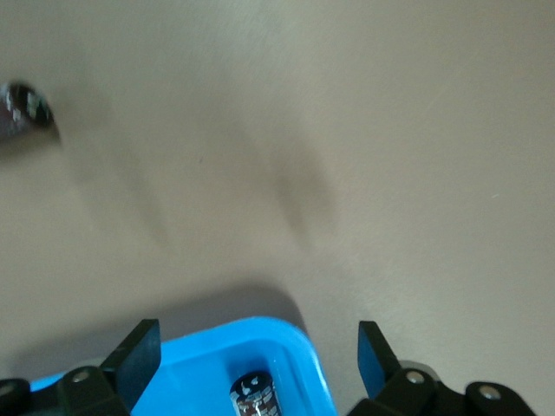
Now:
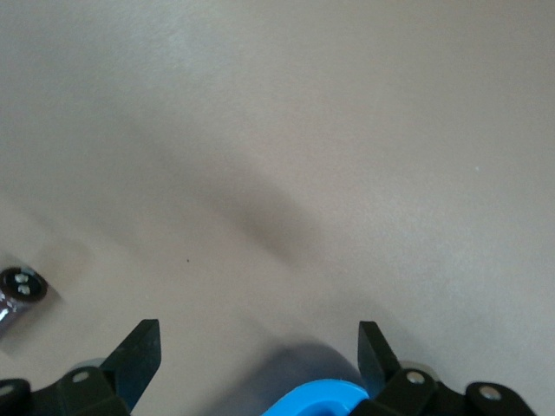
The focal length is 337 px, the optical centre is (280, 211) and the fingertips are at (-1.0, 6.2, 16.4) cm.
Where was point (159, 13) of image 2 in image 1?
out of view
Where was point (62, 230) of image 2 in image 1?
[93, 75]
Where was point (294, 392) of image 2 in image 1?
[242, 322]
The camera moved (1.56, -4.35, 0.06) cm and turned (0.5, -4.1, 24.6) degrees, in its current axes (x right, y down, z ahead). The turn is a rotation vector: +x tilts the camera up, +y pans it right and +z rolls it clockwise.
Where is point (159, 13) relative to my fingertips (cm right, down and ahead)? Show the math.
Match in image 1: out of view, so can't triangulate
Depth by eye: about 20.1 cm
Right of the camera: about -7.3 cm
Down from the camera: about -12.0 cm
Offset = (right, down, depth) - fingertips = (-7.3, -12.0, 20.1) - (-1.0, 6.2, 16.4) = (-6.3, -18.2, 3.7) cm
Between the fingers? no
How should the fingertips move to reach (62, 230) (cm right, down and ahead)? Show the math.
Match in image 1: (93, 75)
Lens distortion: small
With the camera's turn undone = (93, 75) rotated by (-0.5, 4.1, -24.6) degrees = (86, 165)
Disparity in y = 165 - 230 = -65 px
Pixels from centre = 165 - 211 = -46 px
Depth = (focal length * move down - pixels from centre * move ahead) / disparity = (337 * (-4.35) - (-46) * 0.06) / (-65) = (-1465.95 - (-2.76)) / (-65) = -1463.19 / (-65) = 22.5 cm
Right of the camera: about -14.7 cm
Down from the camera: about 1.2 cm
Offset = (right, down, depth) - fingertips = (-14.7, 1.2, 22.5) - (-1.0, 6.2, 16.4) = (-13.7, -5.0, 6.1) cm
Between the fingers? no
